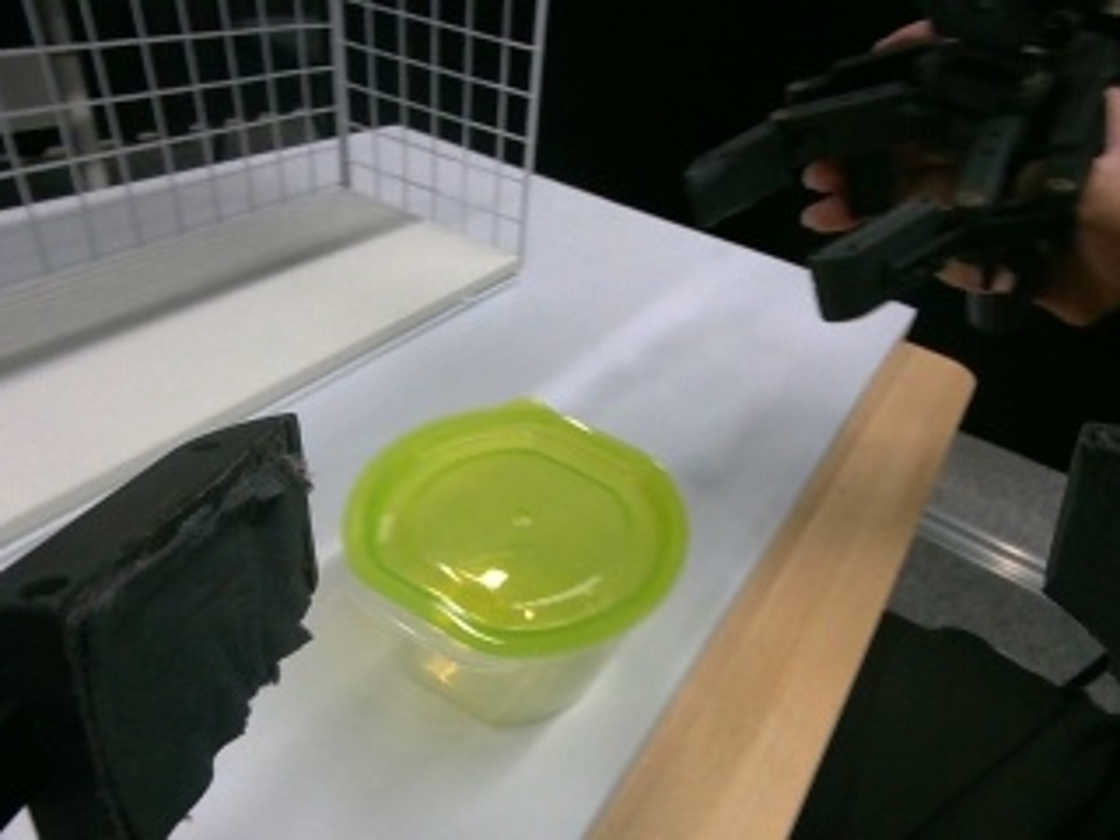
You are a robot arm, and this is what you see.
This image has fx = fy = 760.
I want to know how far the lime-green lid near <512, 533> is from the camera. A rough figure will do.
0.24 metres
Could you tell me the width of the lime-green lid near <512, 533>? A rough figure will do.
0.10 metres
